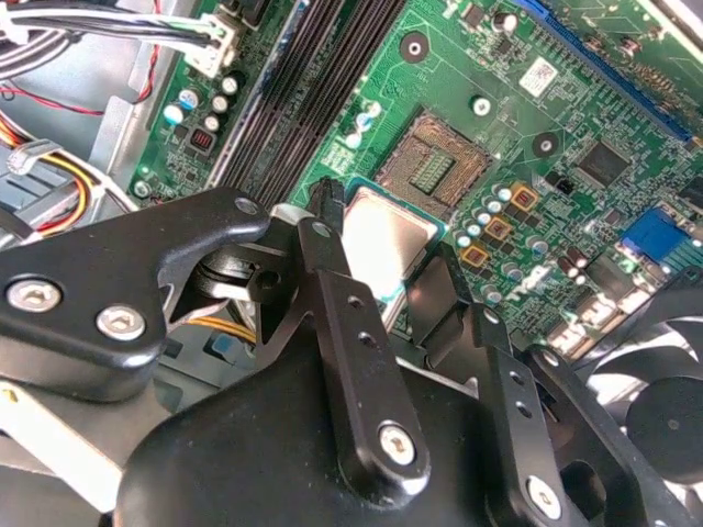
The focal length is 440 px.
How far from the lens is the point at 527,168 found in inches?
8.03

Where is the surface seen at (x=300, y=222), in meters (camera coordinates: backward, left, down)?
(-0.114, 0.013, -0.010)

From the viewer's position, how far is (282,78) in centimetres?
17.9

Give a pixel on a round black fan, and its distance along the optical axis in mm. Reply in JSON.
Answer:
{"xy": [659, 427], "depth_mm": 155}

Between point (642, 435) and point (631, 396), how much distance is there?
0.02m

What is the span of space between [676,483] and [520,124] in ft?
0.49

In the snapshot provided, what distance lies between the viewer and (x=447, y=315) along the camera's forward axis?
13.3cm

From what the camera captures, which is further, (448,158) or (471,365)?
(448,158)

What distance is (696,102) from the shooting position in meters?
0.14

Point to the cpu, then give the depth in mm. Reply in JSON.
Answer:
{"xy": [386, 236], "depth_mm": 152}

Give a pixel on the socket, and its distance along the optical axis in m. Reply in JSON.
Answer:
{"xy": [435, 164], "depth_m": 0.202}

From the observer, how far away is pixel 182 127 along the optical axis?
19.1 cm

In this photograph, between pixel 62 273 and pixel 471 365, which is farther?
pixel 471 365

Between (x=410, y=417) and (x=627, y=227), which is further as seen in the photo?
(x=627, y=227)

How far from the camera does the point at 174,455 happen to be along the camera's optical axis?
5.4 centimetres

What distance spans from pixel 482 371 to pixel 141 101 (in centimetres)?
18.4

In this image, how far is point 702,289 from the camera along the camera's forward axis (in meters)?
0.16

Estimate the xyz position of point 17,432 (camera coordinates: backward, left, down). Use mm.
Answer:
(-63, 49, 25)

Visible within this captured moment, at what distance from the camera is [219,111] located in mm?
178

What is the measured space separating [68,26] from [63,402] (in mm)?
117
